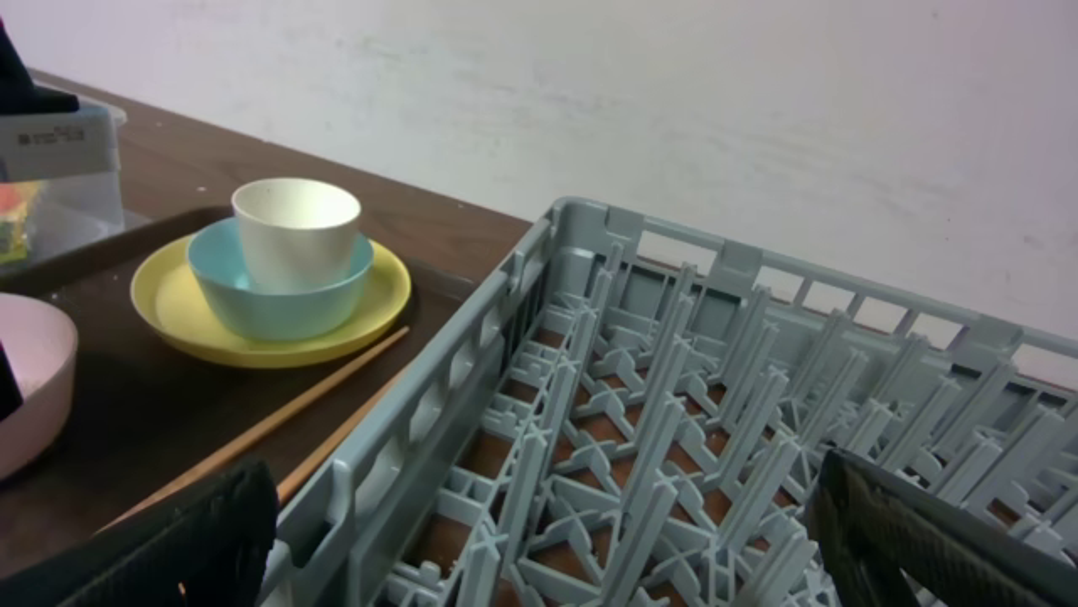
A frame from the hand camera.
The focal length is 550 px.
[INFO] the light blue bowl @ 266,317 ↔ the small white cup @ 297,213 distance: 75 mm
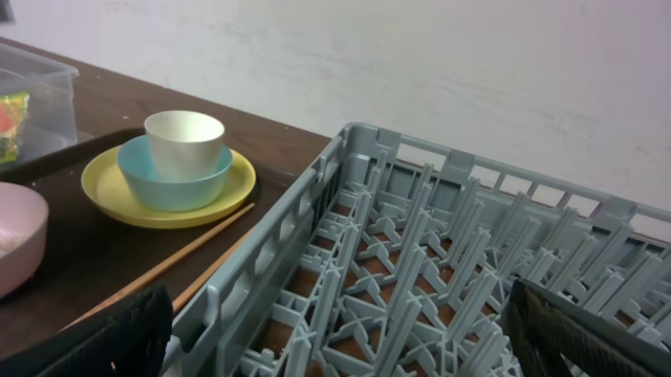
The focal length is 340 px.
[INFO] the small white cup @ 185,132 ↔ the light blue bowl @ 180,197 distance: 73 mm
